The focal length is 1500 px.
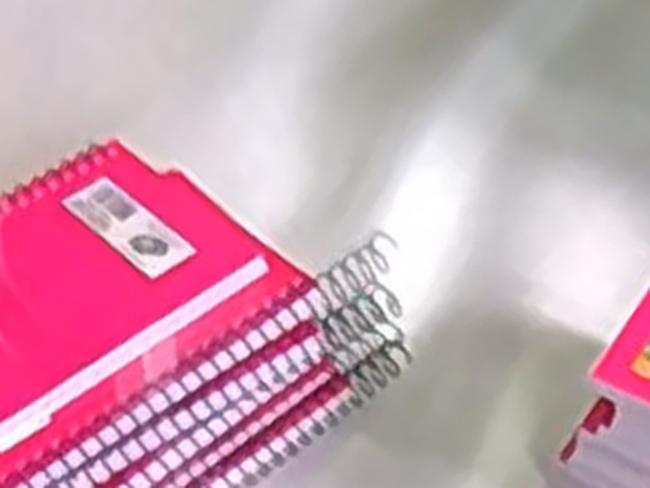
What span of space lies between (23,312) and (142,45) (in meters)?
0.23

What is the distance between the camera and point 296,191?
2.001ft

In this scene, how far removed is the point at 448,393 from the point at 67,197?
15.3 cm

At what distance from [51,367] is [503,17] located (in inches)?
13.00

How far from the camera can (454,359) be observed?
1.820 feet

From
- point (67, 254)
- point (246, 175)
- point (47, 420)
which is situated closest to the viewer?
point (47, 420)

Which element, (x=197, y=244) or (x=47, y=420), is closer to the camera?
(x=47, y=420)

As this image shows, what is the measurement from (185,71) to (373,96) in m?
0.08

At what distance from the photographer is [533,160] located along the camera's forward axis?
63.5cm

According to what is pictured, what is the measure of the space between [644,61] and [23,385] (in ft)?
1.16

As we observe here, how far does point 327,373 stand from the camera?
20.14 inches

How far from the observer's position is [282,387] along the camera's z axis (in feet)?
1.61

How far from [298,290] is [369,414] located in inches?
2.56

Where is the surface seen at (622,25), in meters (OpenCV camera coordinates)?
(0.139, -0.102, 0.702)

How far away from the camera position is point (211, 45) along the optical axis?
683 millimetres

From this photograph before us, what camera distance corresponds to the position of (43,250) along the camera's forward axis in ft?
1.64

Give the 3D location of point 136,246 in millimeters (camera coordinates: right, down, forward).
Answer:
(-63, 1, 501)

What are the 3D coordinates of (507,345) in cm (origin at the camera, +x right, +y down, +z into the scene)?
(6.9, 3.8, 56.5)

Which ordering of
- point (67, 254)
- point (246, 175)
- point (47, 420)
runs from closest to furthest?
point (47, 420), point (67, 254), point (246, 175)

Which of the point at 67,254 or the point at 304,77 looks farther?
the point at 304,77

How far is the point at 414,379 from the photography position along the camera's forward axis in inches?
21.39

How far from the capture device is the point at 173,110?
647 millimetres

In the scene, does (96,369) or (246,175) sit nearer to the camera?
(96,369)
